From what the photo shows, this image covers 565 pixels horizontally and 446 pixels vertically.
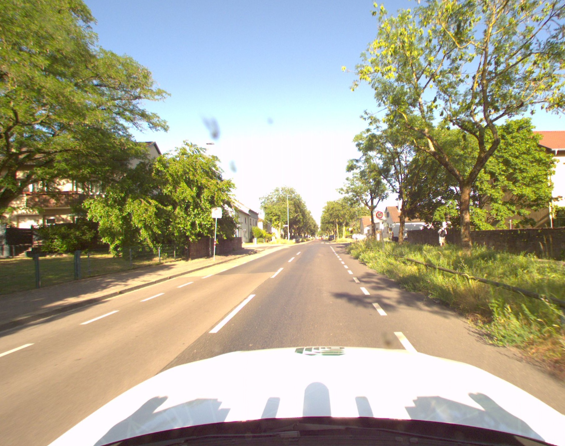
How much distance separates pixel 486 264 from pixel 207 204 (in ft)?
52.8

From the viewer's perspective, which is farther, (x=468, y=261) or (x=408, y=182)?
(x=408, y=182)

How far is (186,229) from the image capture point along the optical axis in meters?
20.8

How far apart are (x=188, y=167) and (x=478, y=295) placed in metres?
16.9

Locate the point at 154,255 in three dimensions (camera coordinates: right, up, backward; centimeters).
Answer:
(-774, -202, -1968)

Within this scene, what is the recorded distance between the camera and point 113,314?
23.0ft

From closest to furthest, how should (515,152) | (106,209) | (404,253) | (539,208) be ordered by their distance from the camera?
1. (404,253)
2. (106,209)
3. (515,152)
4. (539,208)

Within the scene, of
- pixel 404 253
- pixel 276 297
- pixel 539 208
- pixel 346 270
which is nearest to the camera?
pixel 276 297

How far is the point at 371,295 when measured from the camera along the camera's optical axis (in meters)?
7.28

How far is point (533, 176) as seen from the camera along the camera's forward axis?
19.3 meters

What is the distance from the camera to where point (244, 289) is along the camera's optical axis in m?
8.61

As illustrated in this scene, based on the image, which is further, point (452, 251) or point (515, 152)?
point (515, 152)

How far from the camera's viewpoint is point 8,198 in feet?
56.4

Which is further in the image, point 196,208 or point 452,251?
point 196,208

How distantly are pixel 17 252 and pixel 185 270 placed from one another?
1283 centimetres

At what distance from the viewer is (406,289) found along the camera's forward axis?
26.0 feet

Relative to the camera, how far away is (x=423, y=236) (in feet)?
89.5

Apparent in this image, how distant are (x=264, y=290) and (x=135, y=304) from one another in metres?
3.17

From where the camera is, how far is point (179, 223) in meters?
18.7

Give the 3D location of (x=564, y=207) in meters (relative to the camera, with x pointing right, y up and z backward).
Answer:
(21.53, 1.16, -21.00)

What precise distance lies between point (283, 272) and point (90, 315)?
663 centimetres

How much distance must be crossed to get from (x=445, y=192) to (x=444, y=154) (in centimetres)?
1387

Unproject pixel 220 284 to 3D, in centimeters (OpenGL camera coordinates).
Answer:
(-195, -199, -1024)
